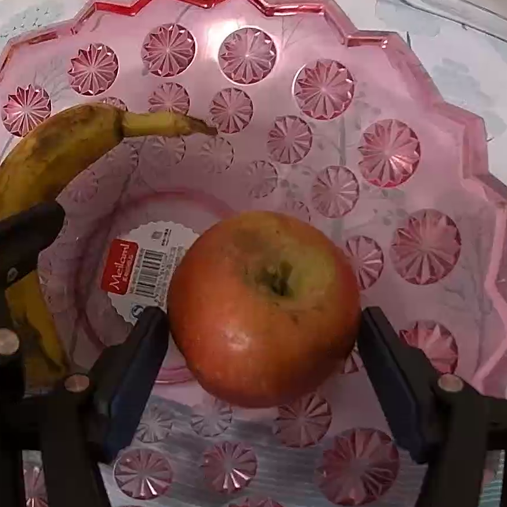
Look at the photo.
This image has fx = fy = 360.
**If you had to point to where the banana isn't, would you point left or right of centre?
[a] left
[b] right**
[b] right

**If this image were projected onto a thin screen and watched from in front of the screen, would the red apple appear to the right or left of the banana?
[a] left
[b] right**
[b] right

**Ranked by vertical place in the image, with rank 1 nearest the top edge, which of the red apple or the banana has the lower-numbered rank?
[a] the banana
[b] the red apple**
[a] the banana

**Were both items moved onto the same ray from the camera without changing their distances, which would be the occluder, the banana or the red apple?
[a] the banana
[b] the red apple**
[b] the red apple

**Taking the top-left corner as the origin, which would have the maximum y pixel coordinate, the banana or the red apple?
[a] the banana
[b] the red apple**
[b] the red apple

